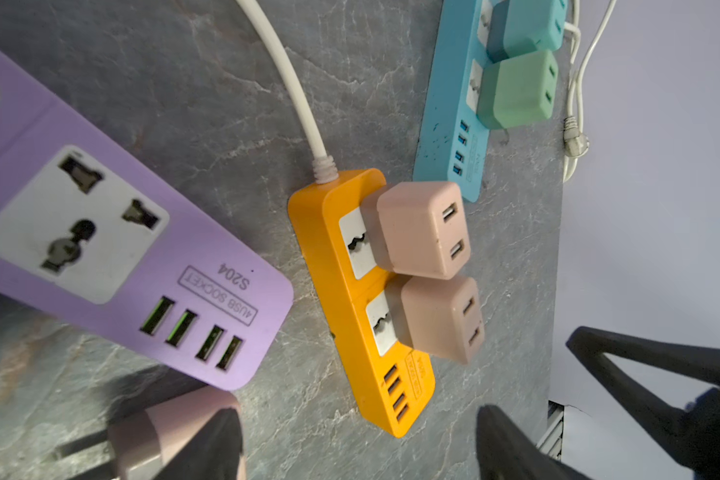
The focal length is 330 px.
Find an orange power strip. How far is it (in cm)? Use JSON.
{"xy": [393, 380], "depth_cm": 20.3}
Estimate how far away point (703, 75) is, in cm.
44.0
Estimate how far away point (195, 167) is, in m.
0.147
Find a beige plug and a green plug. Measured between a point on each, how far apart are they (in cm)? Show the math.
Beige plug: at (435, 310), depth: about 16.8 cm
Green plug: at (520, 80), depth: about 23.0 cm
Difference across the image: about 15.7 cm
Depth difference = 23.0 - 16.8 = 6.2 cm
Total distance = sqrt(difference across the image^2 + depth difference^2) = sqrt(15.7^2 + 6.2^2) = 16.9 cm
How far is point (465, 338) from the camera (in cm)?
16.8
